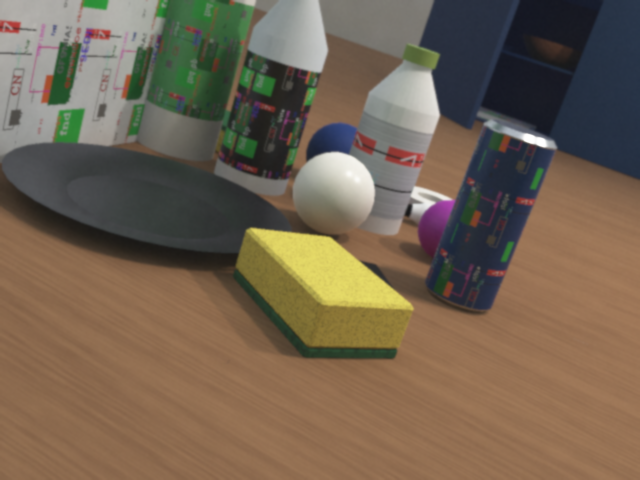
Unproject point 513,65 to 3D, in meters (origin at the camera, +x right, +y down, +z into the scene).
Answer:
(0.551, -0.497, 2.208)

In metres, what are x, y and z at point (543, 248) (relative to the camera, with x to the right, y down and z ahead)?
(0.241, 0.009, 0.835)

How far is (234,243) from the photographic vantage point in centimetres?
51.3

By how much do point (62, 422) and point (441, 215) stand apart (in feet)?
1.33

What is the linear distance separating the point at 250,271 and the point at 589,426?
0.709ft

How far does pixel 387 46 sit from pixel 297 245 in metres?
3.48

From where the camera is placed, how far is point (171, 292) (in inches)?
17.30

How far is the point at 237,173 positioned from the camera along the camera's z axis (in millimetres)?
686

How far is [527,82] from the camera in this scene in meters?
2.20

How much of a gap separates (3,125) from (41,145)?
0.129 feet

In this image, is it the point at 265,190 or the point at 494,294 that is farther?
the point at 265,190

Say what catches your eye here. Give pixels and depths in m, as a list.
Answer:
- can (489, 215): 0.537 m
- bottle (397, 137): 0.660 m

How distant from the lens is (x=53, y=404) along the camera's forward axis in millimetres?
307

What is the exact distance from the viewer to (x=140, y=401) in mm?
328

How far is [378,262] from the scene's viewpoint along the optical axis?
0.61 meters

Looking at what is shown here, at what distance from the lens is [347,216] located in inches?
23.92

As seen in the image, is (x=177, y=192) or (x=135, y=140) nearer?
(x=177, y=192)

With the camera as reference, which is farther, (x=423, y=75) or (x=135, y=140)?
(x=135, y=140)
